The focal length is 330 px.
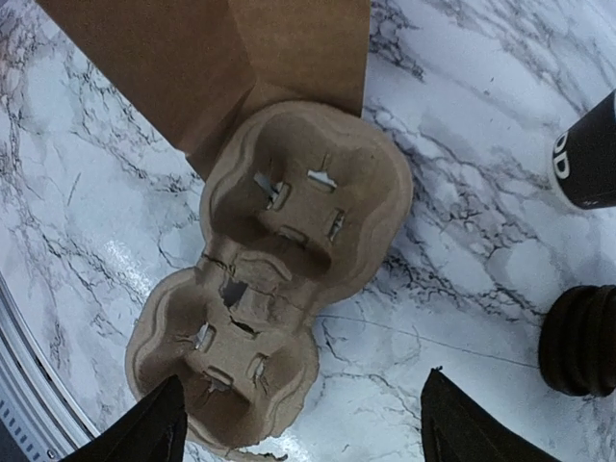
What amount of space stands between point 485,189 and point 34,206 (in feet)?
1.22

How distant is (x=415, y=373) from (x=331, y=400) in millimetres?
59

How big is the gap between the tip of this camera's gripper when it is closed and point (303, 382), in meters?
0.07

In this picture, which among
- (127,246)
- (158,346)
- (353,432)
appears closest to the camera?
(158,346)

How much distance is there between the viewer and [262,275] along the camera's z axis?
169mm

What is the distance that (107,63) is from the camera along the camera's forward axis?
10.2cm

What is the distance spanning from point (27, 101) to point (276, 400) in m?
0.36

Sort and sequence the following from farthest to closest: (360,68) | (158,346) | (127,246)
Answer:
(127,246)
(158,346)
(360,68)

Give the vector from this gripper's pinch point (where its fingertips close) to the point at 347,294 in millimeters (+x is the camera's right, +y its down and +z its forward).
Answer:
(24, -17, 78)

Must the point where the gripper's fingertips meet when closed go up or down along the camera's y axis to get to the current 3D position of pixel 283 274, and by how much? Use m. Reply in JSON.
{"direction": "up", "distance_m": 0.028}

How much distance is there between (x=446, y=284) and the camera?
20.9cm

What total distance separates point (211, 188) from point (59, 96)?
0.718 feet

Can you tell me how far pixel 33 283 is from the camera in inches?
8.66

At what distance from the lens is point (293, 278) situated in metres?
0.17

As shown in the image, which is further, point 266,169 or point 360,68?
point 266,169

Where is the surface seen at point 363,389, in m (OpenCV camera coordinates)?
(0.042, 0.107, 0.202)

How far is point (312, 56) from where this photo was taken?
0.490 feet

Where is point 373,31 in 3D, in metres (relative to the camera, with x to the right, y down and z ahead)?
(0.061, -0.162, 0.236)

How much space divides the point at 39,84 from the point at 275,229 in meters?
0.30

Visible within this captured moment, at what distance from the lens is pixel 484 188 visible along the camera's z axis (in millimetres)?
216

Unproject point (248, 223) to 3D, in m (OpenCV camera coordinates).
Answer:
(-0.032, -0.003, 0.206)

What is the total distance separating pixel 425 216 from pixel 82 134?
0.927 ft

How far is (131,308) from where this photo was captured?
215mm

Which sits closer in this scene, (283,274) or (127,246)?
(283,274)

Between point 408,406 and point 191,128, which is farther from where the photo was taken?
point 408,406

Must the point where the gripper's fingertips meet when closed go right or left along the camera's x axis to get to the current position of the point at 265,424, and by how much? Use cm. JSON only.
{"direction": "left", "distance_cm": 2.0}

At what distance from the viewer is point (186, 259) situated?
0.22 m
